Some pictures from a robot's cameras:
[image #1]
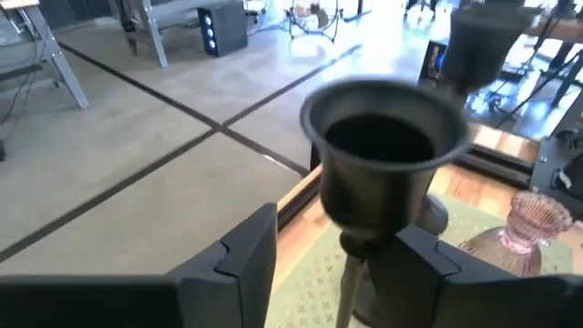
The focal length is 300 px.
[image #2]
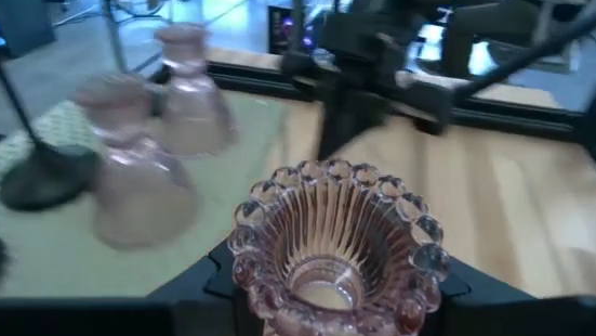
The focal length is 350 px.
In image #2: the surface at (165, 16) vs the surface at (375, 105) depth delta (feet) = 12.4
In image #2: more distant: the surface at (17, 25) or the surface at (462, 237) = surface at (17, 25)
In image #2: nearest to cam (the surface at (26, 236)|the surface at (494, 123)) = surface at (26, 236)
